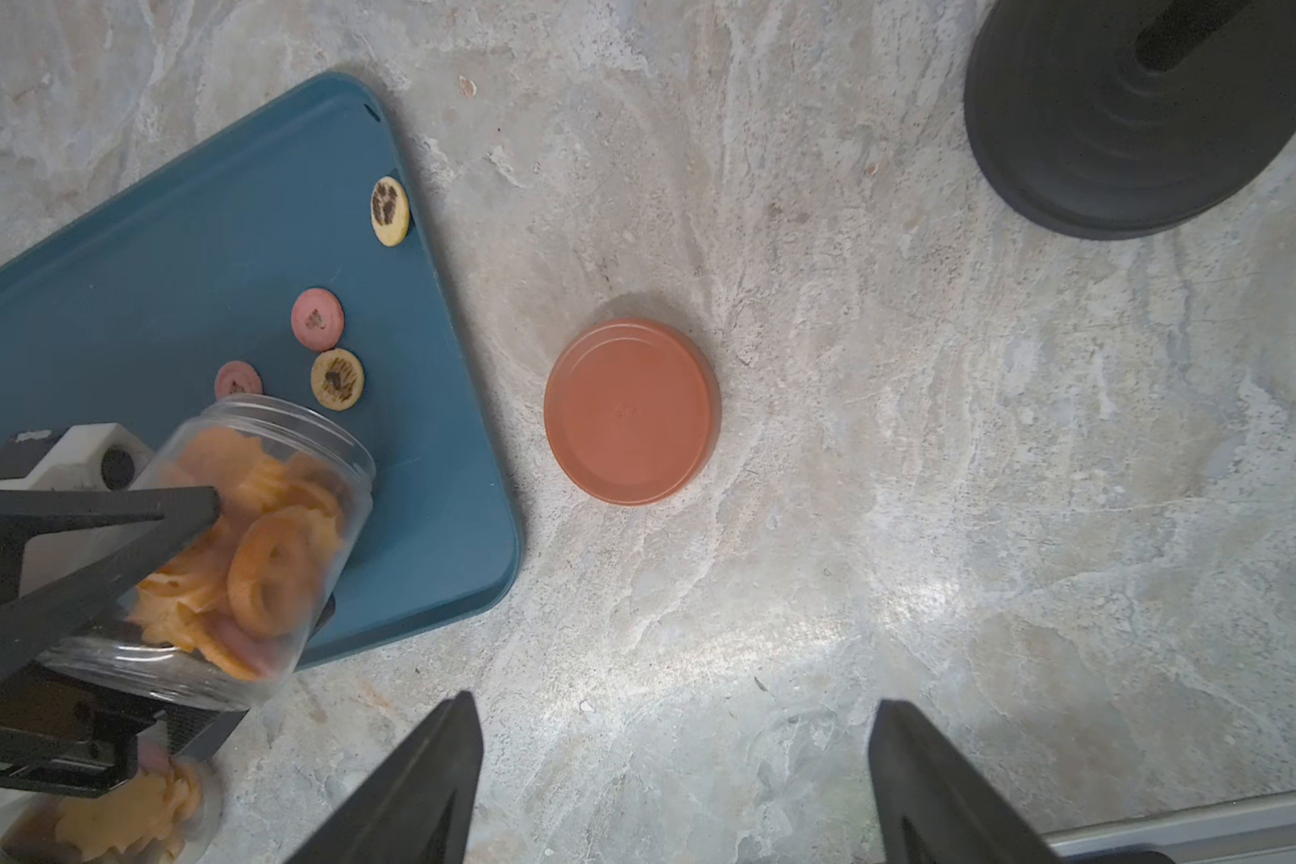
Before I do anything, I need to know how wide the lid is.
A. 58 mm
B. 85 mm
B.
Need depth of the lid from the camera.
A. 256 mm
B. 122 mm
A.
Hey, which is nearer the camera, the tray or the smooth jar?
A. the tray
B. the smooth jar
B.
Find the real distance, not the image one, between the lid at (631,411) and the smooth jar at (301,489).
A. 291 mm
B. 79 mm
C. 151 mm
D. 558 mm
C.
